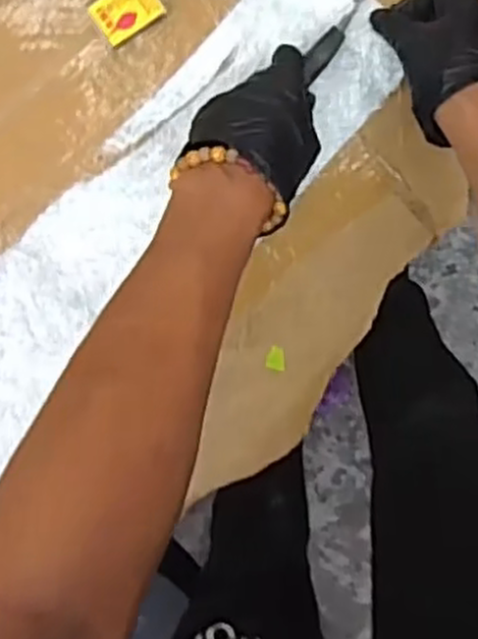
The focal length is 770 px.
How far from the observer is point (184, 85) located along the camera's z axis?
0.556 metres

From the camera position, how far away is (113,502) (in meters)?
0.319

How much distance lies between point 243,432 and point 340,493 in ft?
2.338

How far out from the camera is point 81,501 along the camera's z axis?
1.024 ft

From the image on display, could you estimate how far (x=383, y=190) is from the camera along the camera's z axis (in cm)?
58.9

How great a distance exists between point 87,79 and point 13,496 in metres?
0.375

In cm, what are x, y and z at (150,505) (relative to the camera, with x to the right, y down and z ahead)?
(-3.6, 7.2, 33.6)

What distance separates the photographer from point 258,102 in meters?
0.491

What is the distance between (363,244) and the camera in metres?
0.604

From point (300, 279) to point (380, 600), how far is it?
0.315 m

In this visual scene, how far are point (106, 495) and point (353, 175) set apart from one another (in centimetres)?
35.0

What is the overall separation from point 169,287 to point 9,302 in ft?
0.887

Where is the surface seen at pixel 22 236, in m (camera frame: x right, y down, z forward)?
(-0.170, -0.067, 0.600)

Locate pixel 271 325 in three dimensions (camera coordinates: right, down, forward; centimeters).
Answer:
(2.6, 0.2, 63.0)

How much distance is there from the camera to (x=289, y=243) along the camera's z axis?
0.608 metres

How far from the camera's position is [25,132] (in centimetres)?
58.9

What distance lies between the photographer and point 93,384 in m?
0.344

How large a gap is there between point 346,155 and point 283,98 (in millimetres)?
114
